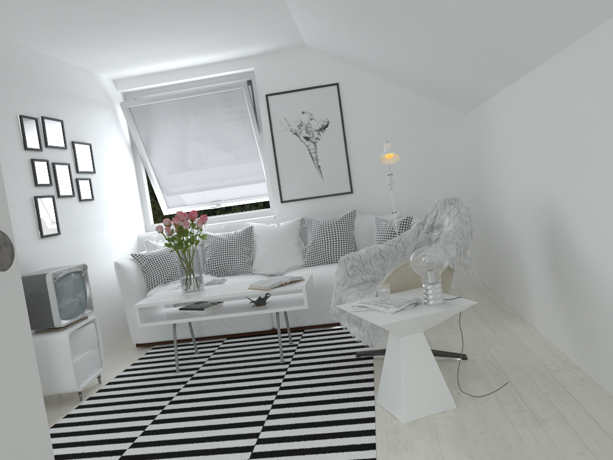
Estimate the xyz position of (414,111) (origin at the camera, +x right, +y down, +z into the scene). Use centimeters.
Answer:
(103, -113, 506)

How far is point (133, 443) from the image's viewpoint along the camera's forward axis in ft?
8.74

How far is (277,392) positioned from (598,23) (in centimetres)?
241

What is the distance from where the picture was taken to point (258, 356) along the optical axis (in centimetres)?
381

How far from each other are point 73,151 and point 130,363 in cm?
181

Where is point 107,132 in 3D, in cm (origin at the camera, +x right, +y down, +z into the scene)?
(-190, -93, 506)

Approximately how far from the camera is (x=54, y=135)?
13.7ft

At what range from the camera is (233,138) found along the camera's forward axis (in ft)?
17.9

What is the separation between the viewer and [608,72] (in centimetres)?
209

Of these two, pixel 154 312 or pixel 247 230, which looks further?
pixel 247 230

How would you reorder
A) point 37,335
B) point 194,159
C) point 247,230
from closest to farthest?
point 37,335 < point 247,230 < point 194,159

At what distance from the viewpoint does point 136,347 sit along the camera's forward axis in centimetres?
456

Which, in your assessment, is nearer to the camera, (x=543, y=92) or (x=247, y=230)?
(x=543, y=92)

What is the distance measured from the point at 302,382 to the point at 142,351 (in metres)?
1.80

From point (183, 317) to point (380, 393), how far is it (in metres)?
1.60

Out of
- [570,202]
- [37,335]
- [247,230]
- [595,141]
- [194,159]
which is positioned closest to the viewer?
[595,141]

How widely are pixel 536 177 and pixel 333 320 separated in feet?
6.18

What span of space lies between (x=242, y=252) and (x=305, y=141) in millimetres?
1268

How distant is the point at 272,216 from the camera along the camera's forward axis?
5.26 metres

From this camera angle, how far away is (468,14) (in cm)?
258

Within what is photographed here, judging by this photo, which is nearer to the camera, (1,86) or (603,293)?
(603,293)

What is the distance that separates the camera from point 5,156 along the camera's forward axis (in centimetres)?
358

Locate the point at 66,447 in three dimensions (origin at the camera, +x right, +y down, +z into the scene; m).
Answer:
(-1.24, 1.12, 2.73)
